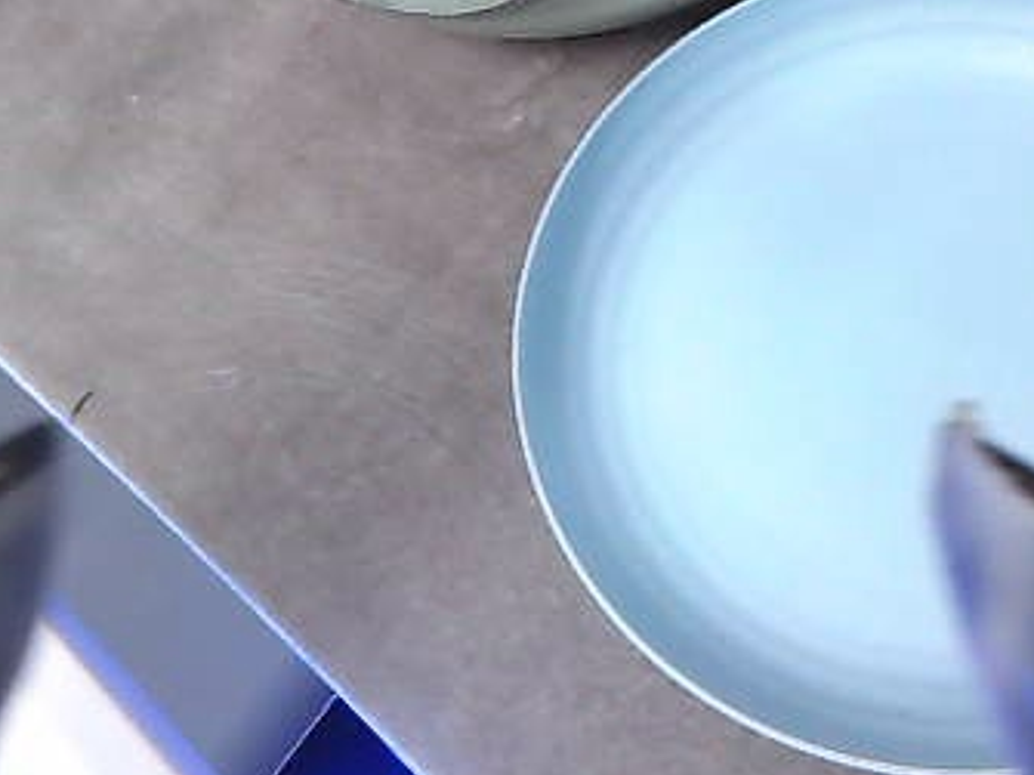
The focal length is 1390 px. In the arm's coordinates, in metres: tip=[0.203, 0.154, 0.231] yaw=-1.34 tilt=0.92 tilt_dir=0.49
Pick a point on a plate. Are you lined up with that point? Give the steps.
Plate: pixel (1004, 180)
Spot straight below the gripper: (789, 751)
Offset right in the picture ≈ 0.066 m
Offset up in the picture ≈ 0.134 m
Picture right, in the arm's axes = (cos(yaw), sin(yaw)) = (cos(-1.34), sin(-1.34)) = (0.229, -0.973)
Picture up, in the arm's axes = (-sin(yaw), cos(yaw)) = (0.973, 0.229)
Move = offset right * picture right + offset up * picture up = 0.066 * (0.229, -0.973) + 0.134 * (0.973, 0.229) = (0.145, -0.034) m
New position = tip + move = (0.203, 0.154) + (0.145, -0.034) = (0.348, 0.120) m
Length of the move = sqrt(0.145^2 + (-0.034)^2) = 0.149 m
Lined up (within 0.02 m)? 0.149 >= 0.02, so no
